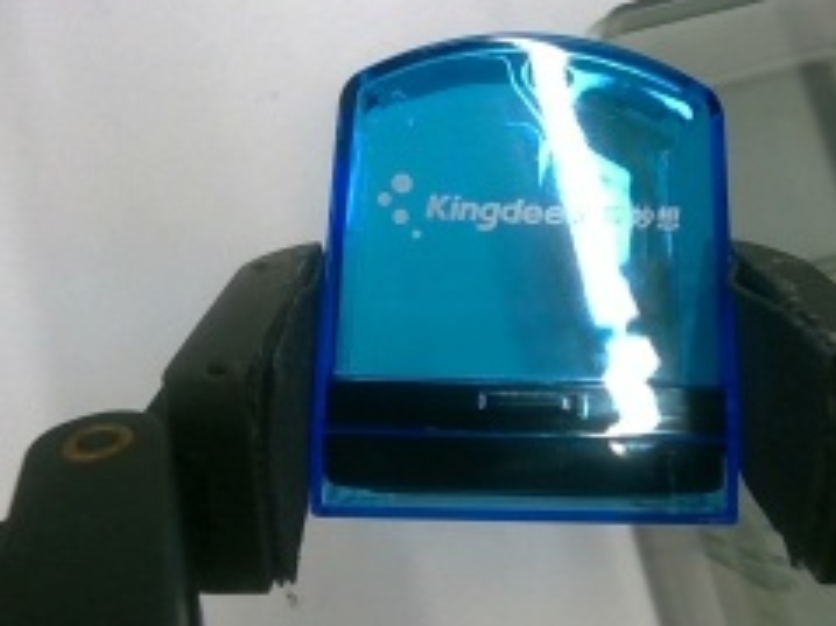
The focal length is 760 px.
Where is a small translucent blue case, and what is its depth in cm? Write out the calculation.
Position in the image: (526, 396)
Edge pixels: (524, 36), (524, 519)
Span in the image = 519 − 36 = 483 px
Physical span ≈ 5.7 cm
Distance from the camera = focal length × physical span ÷ span in the image = 760 × 5.7 ÷ 483 = 9.0 cm
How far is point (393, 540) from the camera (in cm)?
16.1
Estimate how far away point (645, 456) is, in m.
0.088
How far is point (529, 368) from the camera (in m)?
0.089
